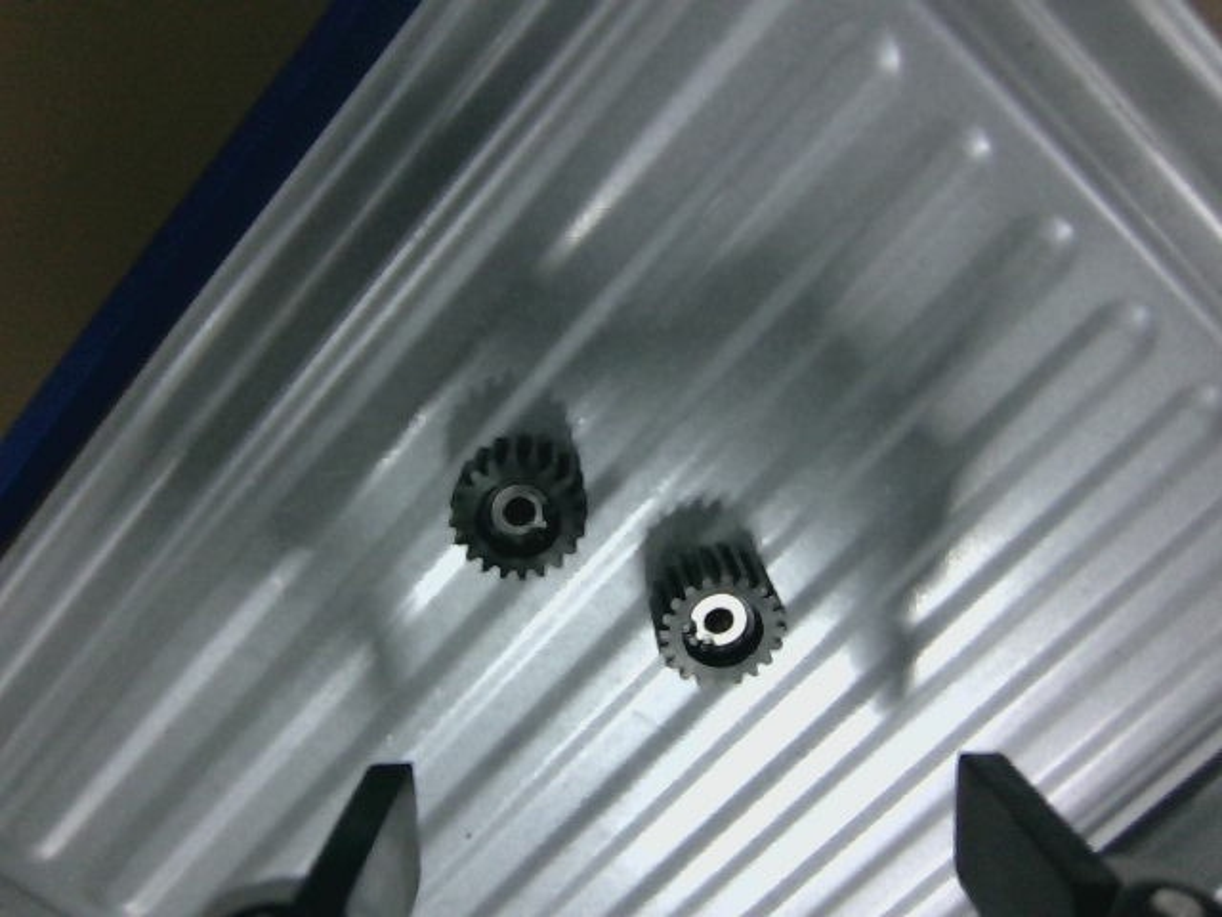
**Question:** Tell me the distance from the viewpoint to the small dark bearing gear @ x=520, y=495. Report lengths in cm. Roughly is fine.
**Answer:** Roughly 14 centimetres.

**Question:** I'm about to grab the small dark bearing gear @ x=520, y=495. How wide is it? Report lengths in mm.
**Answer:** Roughly 20 millimetres.

